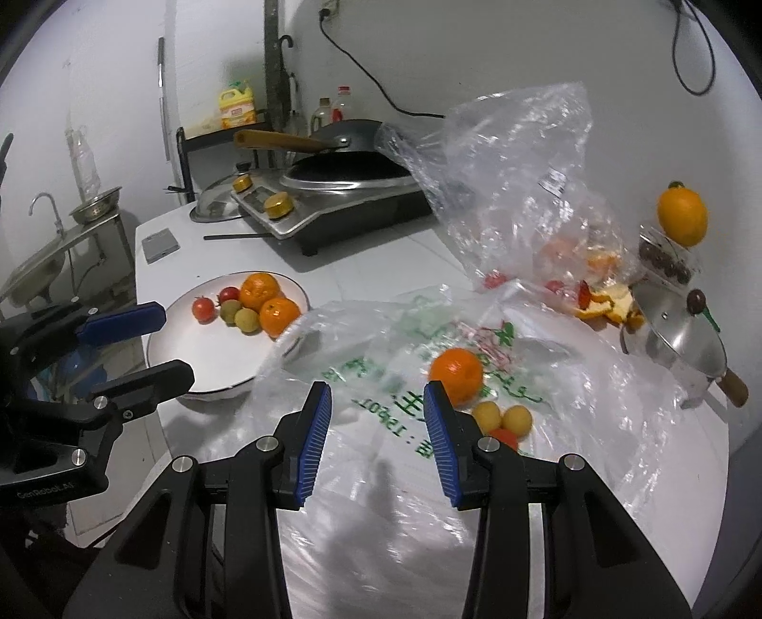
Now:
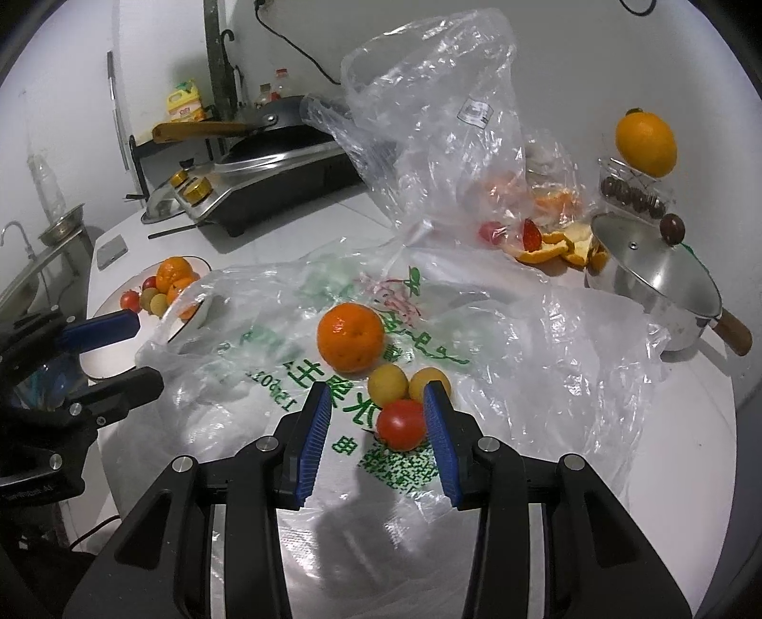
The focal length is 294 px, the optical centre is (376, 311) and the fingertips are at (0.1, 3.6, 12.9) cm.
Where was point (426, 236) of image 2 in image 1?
[515, 294]
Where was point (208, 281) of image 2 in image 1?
[323, 310]
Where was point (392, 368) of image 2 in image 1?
[492, 404]
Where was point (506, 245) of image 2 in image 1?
[566, 303]
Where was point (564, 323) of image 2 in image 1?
[617, 378]
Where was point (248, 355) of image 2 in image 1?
[353, 383]
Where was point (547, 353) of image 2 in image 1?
[606, 400]
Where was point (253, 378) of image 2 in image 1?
[360, 404]
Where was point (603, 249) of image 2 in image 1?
[640, 314]
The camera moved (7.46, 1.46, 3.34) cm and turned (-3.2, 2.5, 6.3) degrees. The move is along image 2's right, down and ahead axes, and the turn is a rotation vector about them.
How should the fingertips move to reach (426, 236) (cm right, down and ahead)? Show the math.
Match in image 1: (515, 294)
Lens distortion: too large to triangulate
Depth: about 21.0 cm
Right of the camera: about 3.7 cm
Down from the camera: about -5.5 cm
From the fingertips = (right, down, depth) - fingertips = (3.7, -5.5, 21.0) - (0.1, 3.6, 12.9) = (3.6, -9.1, 8.1) cm
Between the fingers? no
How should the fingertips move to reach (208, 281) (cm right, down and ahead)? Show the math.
Match in image 1: (323, 310)
Lens distortion: too large to triangulate
Depth: about 19.4 cm
Right of the camera: about -12.6 cm
Down from the camera: about -2.3 cm
From the fingertips = (right, down, depth) - fingertips = (-12.6, -2.3, 19.4) - (0.1, 3.6, 12.9) = (-12.7, -5.9, 6.5) cm
Between the fingers? no
